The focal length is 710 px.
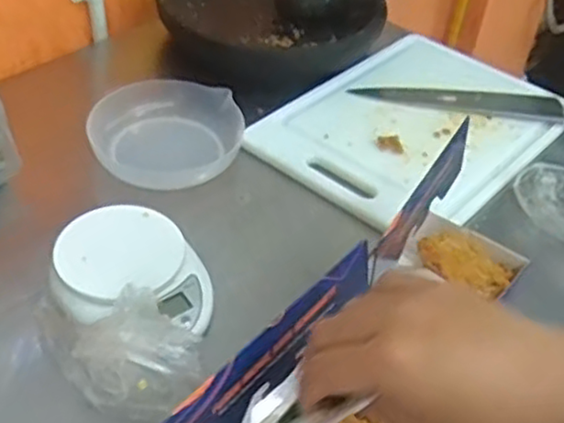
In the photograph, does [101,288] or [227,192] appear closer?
[101,288]

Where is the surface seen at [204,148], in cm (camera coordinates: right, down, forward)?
(-8.1, -6.6, 74.7)

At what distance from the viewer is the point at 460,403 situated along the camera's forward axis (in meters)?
0.300

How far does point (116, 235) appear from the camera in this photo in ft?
1.991

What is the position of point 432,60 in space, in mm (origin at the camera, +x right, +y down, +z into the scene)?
(193, -194, 916)

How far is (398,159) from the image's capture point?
748mm

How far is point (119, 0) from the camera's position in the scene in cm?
95.0

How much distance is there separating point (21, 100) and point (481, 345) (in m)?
0.751

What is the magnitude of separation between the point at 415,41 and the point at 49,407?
0.657 metres

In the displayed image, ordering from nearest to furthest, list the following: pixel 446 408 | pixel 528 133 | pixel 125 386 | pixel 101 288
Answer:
pixel 446 408
pixel 125 386
pixel 101 288
pixel 528 133

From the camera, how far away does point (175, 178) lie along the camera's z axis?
0.723m

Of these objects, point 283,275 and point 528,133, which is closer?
point 283,275

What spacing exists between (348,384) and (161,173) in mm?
446

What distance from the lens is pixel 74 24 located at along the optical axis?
929 millimetres

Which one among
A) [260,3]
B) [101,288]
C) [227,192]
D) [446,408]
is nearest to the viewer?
[446,408]

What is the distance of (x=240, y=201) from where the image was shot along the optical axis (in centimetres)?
71.0

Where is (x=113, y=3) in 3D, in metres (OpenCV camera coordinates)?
(-0.225, -0.277, 0.944)

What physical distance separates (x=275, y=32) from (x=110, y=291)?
444 millimetres

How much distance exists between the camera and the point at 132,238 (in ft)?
1.996

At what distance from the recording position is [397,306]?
32.8 centimetres

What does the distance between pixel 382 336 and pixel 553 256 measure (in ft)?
1.416

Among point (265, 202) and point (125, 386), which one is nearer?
point (125, 386)

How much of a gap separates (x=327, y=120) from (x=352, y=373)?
1.651ft
